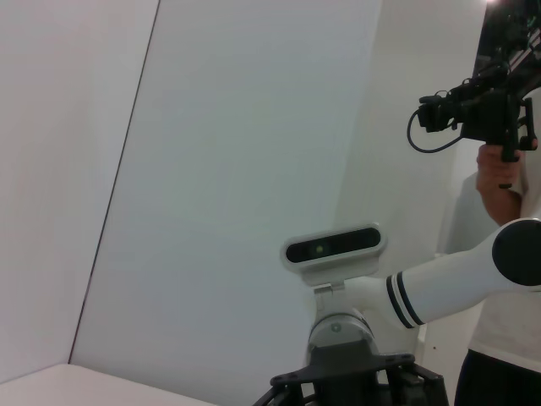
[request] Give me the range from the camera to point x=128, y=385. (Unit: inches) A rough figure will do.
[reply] Looks like 33 inches.
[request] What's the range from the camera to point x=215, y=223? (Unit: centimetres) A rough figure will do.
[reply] Maybe 92 centimetres.
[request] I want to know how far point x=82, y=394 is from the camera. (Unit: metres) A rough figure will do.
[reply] Depth: 0.76 metres.
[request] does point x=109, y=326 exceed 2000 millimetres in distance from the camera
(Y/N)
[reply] N
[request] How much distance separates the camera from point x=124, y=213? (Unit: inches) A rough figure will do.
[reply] 37 inches, roughly.
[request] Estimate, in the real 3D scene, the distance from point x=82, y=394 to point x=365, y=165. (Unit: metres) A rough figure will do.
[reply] Close to 1.25 metres.
